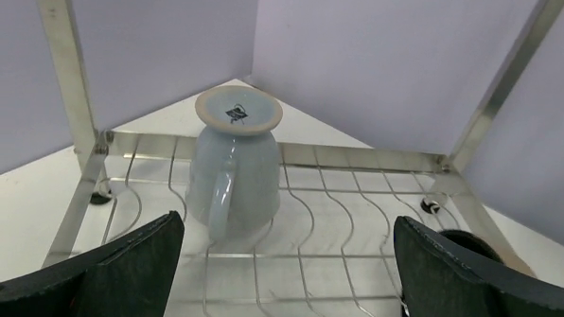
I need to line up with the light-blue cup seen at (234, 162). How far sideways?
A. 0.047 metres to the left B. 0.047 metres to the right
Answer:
A
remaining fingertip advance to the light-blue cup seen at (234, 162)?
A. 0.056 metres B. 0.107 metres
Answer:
B
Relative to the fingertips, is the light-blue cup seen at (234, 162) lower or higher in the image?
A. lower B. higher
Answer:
B
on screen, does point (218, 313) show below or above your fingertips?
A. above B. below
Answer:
B
